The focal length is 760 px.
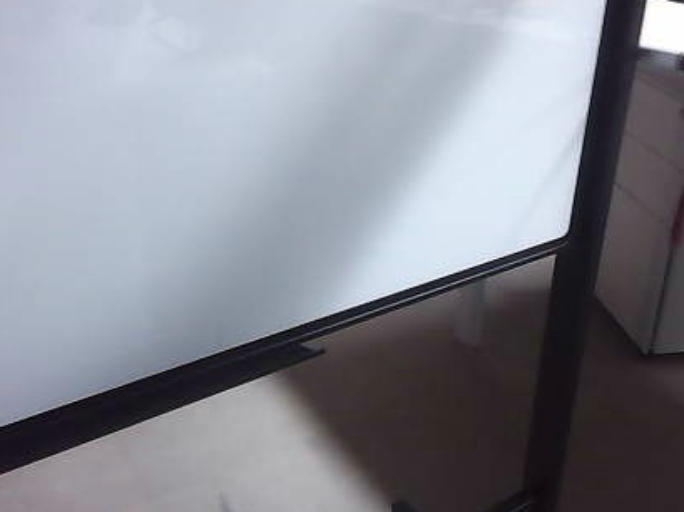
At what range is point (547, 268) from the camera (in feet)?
7.381

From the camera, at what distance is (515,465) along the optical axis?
1.500 meters

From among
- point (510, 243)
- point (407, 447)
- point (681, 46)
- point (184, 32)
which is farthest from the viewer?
point (407, 447)

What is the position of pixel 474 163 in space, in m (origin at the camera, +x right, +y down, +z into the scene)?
(0.111, -0.078, 0.636)

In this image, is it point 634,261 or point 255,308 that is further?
point 634,261

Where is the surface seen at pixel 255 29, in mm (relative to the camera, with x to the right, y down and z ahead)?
(-54, -140, 473)

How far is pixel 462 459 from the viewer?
59.75 inches

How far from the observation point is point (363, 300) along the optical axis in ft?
2.045

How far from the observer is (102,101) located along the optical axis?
438mm

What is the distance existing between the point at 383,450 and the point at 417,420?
0.120m

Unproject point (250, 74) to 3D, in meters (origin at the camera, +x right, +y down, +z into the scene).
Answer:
(-0.058, -0.115, 0.484)

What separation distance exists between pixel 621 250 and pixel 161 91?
154.1 centimetres

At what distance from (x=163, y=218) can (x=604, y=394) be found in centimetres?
141.5

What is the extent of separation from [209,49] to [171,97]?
37 millimetres

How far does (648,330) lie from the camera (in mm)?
1731

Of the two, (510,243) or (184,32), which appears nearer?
(184,32)

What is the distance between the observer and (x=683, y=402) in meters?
1.645

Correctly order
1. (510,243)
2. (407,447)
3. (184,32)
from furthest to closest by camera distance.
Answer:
(407,447)
(510,243)
(184,32)

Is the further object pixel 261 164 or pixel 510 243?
pixel 510 243

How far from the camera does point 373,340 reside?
75.03 inches

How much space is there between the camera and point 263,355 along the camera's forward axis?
22.41 inches

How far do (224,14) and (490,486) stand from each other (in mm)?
1204
